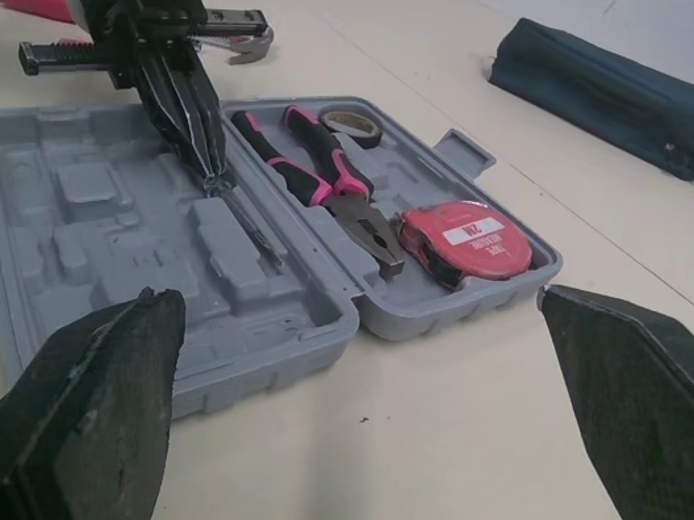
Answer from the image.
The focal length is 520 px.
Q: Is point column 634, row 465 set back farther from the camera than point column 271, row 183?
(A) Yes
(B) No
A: (B)
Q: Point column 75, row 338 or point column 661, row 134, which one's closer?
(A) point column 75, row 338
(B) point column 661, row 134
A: (A)
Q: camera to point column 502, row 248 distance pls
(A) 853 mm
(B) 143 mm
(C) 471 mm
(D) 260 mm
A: (D)
